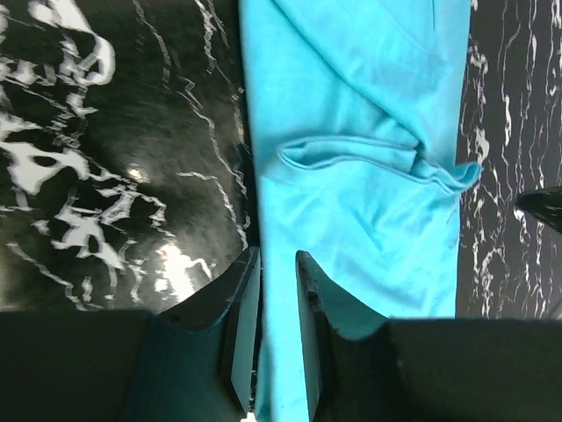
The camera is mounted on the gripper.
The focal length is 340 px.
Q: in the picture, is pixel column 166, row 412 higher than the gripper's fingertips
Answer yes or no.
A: No.
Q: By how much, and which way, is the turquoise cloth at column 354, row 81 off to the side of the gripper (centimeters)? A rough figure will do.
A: Roughly 5cm to the right for the turquoise cloth at column 354, row 81.
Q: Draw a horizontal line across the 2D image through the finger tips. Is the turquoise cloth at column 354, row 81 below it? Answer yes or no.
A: No.
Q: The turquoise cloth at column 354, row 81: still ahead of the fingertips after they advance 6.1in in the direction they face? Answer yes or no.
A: no
